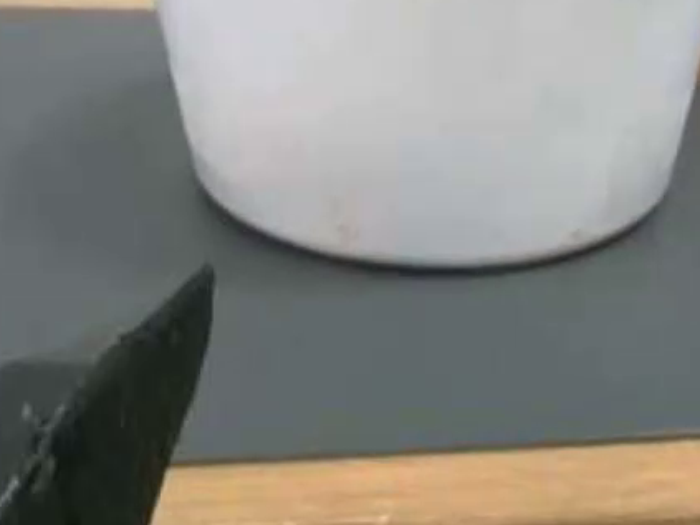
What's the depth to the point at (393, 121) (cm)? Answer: 23.2 cm.
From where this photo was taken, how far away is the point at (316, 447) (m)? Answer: 0.195 m.
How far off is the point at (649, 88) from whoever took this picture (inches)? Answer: 9.7 in.
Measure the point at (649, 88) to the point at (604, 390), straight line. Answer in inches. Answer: 3.3 in.
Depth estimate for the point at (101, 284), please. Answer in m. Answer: 0.261 m.
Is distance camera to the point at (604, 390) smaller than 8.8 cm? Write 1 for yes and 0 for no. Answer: 0
